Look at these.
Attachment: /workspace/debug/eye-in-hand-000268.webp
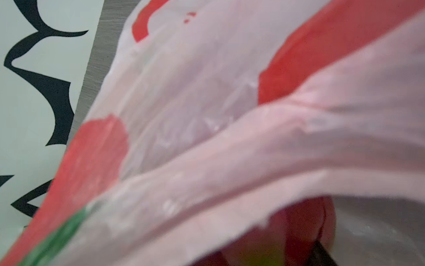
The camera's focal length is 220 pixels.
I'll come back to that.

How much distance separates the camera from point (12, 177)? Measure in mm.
426 millimeters
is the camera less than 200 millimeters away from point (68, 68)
no
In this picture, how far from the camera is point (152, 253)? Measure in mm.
74 millimeters
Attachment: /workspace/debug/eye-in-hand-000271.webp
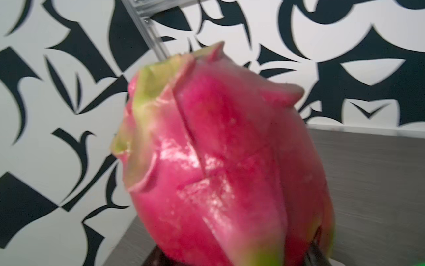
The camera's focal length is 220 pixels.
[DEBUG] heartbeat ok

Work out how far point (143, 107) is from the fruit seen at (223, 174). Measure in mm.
30 millimeters
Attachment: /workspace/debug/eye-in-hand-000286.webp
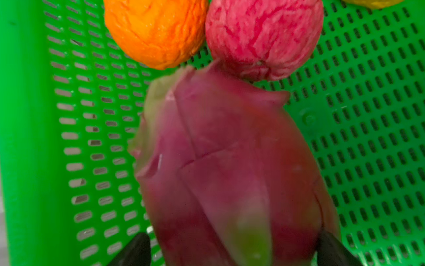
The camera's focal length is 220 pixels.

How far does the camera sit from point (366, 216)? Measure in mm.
137 millimeters
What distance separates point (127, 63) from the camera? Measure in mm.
165 millimeters
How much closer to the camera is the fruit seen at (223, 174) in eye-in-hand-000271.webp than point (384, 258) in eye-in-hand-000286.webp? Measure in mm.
72 millimeters
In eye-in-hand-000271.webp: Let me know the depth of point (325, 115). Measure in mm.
605 millimeters
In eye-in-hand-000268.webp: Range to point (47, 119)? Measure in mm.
435 millimeters
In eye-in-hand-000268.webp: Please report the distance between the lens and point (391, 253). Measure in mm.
129 millimeters
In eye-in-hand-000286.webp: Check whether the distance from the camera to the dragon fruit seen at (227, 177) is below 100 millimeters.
yes
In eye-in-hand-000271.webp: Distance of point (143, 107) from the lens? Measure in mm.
69 millimeters
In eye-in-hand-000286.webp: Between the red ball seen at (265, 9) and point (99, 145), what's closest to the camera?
the red ball seen at (265, 9)
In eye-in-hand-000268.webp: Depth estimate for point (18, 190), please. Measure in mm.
437 millimeters
